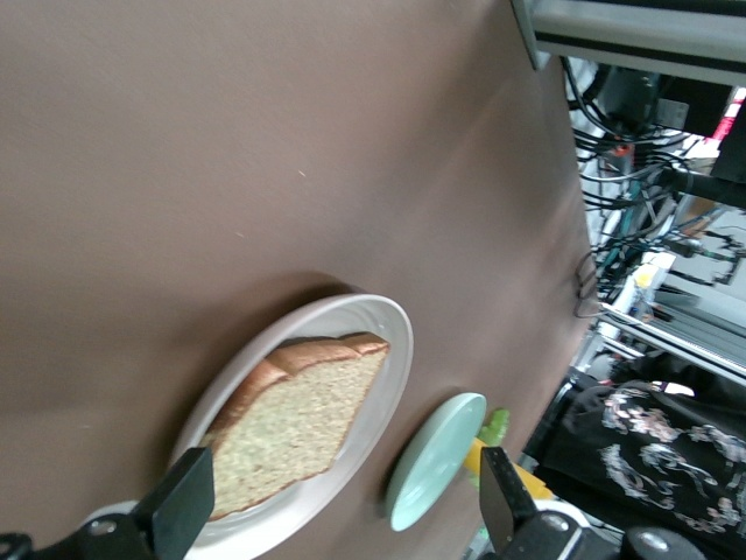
Say how far the tool tip is from the plate @ (245, 536). Reply in plain English. Answer: Looks like 19.4 centimeters.
Along the gripper's pointing direction, how far is the fingertip plane from the bread slice @ (281, 428)? Reply in plain English. Answer: Still 9.9 centimeters.
Where is the bread slice @ (281, 428) left-right relative to the gripper fingers, and how far? Reply in plain English. Answer: Around 4.6 centimeters to the left.
